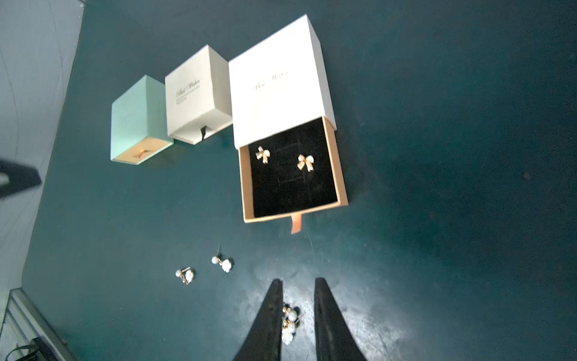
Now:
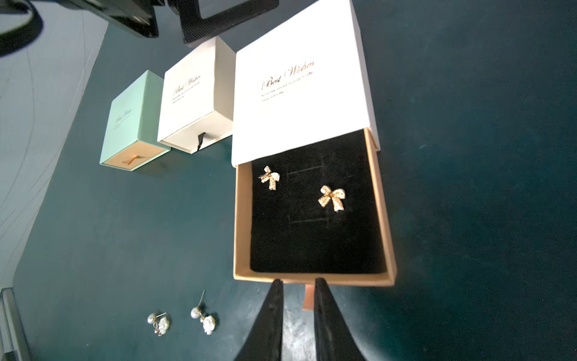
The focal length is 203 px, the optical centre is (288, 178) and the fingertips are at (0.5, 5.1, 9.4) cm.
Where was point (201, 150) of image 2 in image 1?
[204, 140]
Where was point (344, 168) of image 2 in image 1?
[312, 143]
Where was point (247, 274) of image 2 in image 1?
[253, 218]
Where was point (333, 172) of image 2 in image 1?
[305, 146]
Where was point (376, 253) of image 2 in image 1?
[333, 191]
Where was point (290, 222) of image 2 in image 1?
[279, 182]
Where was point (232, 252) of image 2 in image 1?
[241, 207]
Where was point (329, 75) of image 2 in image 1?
[298, 81]
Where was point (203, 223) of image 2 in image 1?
[211, 197]
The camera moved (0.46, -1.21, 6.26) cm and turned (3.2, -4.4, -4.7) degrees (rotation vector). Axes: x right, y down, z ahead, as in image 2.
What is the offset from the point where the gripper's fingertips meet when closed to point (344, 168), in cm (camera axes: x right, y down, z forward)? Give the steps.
In image 1: (312, 143)
Lens distortion: small
Without the rotation = (312, 143) rotated by (-3.2, 4.4, 4.7) degrees = (330, 157)
Shift in x = 330 - 344 = -14 px
Pixels from centre = 330 - 288 = 42 px
Depth = (focal length * move right - pixels from centre * move ahead) / shift = (203 * 0.46 - 42 * 6.26) / (-14) = (93.38 - 262.92) / (-14) = -169.54 / (-14) = 12.1 cm
Right of the camera = (x - centre x) * depth / focal length = (344 - 288) * 12.1 / 203 = 3.3 cm
Down from the camera = (y - centre y) * depth / focal length = (168 - 178) * 12.1 / 203 = -0.6 cm
Offset = (right, down, depth) - fingertips = (3.3, -0.6, 12.1) - (0.5, 5.1, 9.4) = (2.8, -5.7, 2.7) cm
Between the fingers? no
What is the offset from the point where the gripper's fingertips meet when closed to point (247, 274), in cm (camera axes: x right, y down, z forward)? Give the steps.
In image 1: (253, 218)
Lens distortion: small
Without the rotation = (253, 218) rotated by (-3.2, 4.4, 4.7) degrees = (265, 227)
Shift in y = 227 - 274 = -47 px
Pixels from centre = 227 - 178 = 49 px
Depth = (focal length * move down - pixels from centre * move ahead) / shift = (203 * (-1.21) - 49 * 6.26) / (-47) = (-245.63 - 306.74) / (-47) = -552.37 / (-47) = 11.8 cm
Right of the camera ≈ -2.4 cm
Down from the camera ≈ 5.2 cm
Offset = (right, down, depth) - fingertips = (-2.4, 5.2, 11.8) - (0.5, 5.1, 9.4) = (-2.9, 0.1, 2.4) cm
Between the fingers? no
